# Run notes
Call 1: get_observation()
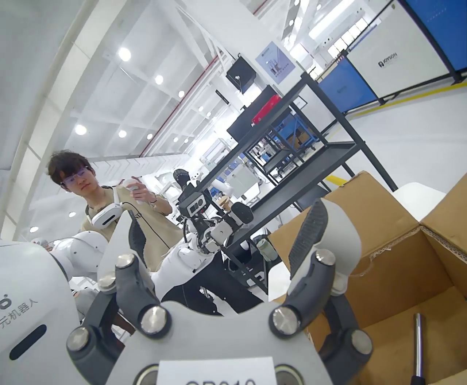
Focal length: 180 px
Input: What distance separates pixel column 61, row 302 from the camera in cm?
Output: About 32.3 cm
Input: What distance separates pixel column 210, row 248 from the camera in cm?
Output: About 42.8 cm
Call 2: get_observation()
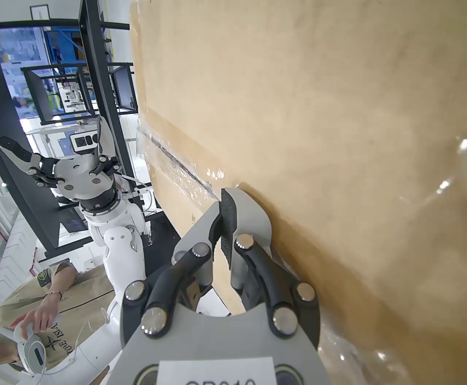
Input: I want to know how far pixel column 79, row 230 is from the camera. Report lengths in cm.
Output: About 118.4 cm
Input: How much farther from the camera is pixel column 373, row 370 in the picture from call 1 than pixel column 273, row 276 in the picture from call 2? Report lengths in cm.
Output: 20.3 cm
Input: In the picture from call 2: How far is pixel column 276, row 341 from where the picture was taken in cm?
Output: About 5.6 cm
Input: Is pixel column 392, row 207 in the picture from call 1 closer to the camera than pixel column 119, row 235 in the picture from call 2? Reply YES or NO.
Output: YES
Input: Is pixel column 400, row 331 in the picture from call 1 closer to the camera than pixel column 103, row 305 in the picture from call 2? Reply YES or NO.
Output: YES
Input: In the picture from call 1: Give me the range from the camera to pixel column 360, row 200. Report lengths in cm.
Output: About 29.0 cm
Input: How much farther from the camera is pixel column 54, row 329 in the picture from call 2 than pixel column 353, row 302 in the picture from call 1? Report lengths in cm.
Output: 31.8 cm
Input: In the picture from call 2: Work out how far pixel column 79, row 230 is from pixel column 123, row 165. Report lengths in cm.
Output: About 97.5 cm
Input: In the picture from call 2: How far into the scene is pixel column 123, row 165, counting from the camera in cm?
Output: About 58.7 cm
